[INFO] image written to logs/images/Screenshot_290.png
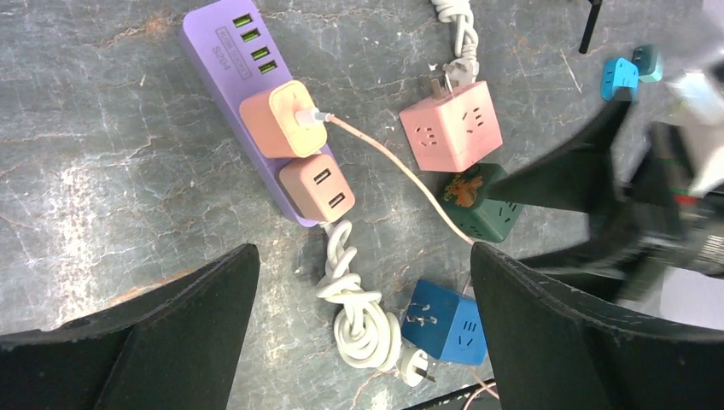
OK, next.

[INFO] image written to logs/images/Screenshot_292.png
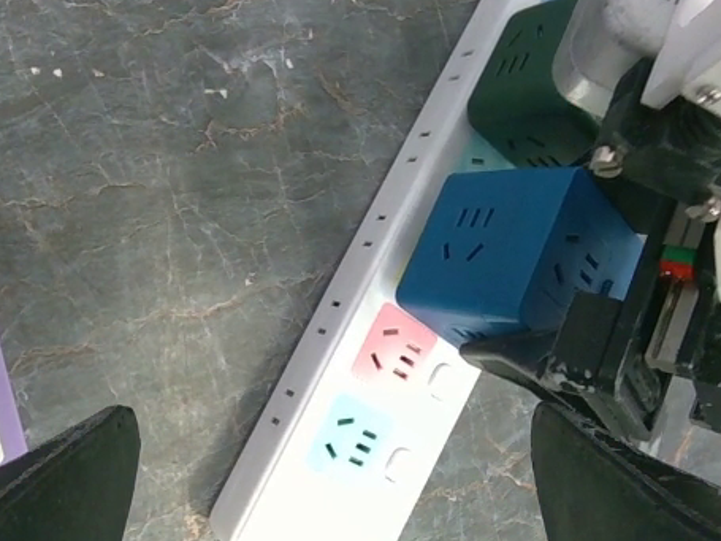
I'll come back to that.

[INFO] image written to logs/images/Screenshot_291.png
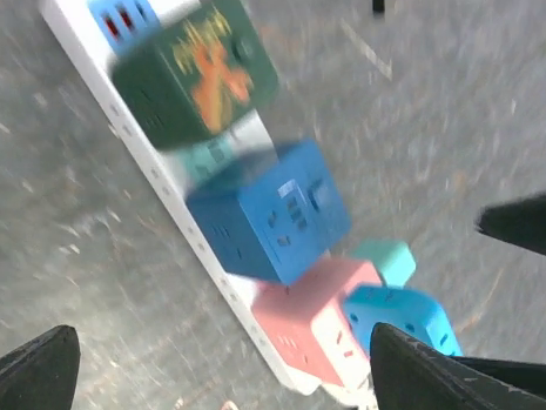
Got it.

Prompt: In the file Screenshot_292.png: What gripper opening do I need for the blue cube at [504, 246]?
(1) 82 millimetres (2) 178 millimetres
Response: 1

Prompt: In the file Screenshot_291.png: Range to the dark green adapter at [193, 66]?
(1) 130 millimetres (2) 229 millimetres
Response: 2

